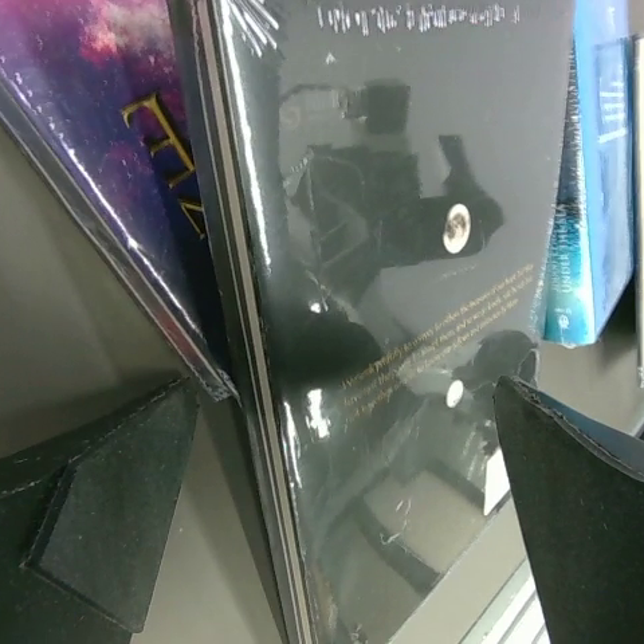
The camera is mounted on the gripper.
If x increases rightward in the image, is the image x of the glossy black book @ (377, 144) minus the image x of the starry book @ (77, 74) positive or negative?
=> positive
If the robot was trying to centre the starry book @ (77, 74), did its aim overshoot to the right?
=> yes
